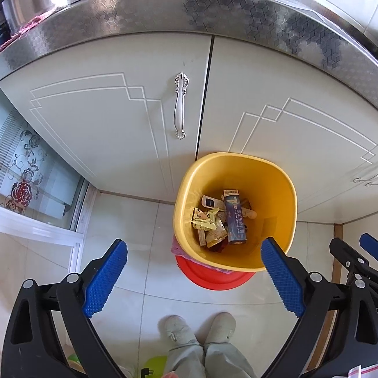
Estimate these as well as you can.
**Question:** Which of the yellow bin at pixel (282, 186) and the dark blue box at pixel (234, 220) is at the front, depth-wise?
1. the yellow bin
2. the dark blue box
**Answer:** 1

**Question:** Give me the depth of the small white pack at pixel (210, 202).
1. 206.9 centimetres
2. 48.1 centimetres
3. 127.3 centimetres
4. 78.3 centimetres
**Answer:** 2

**Question:** Report the point-to-point distance between the small white pack at pixel (210, 202) and the yellow bin at pixel (282, 186).
1. 14.3 centimetres
2. 20.5 centimetres
**Answer:** 2

**Question:** Depth to the red basin at pixel (215, 279), please.
1. 47.3 centimetres
2. 10.3 centimetres
3. 4.8 centimetres
4. 22.1 centimetres
**Answer:** 1

**Question:** Please determine how far apart the pale tiled floor at pixel (136, 227) and the red basin at pixel (215, 279) are.
1. 27.1 centimetres
2. 71.9 centimetres
3. 44.1 centimetres
**Answer:** 3

